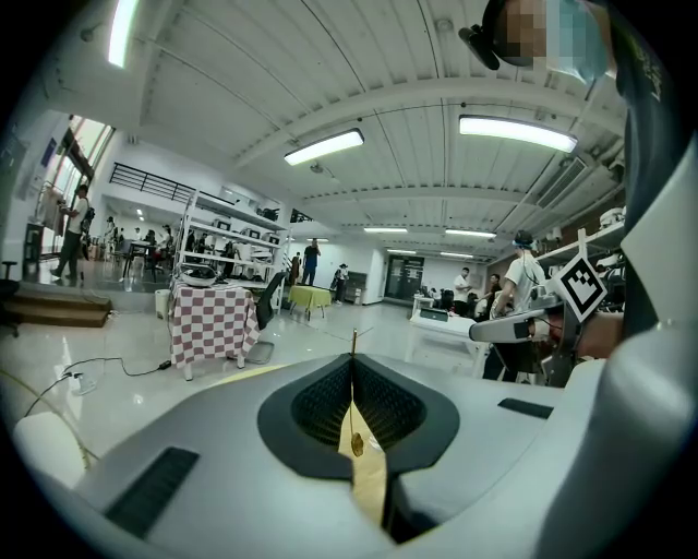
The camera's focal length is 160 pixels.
the checkered table at (209, 320) depth estimate (m)	1.07
distance from pixel (419, 314) to the checkered table at (209, 320) (m)	1.81
farther one between pixel (235, 224) and pixel (332, 188)	pixel (332, 188)
nearest pick (pixel (394, 153), pixel (253, 322))	pixel (253, 322)
camera range to pixel (383, 310) (m)	5.85
closer to camera (pixel (392, 298) vs pixel (419, 314))	pixel (419, 314)
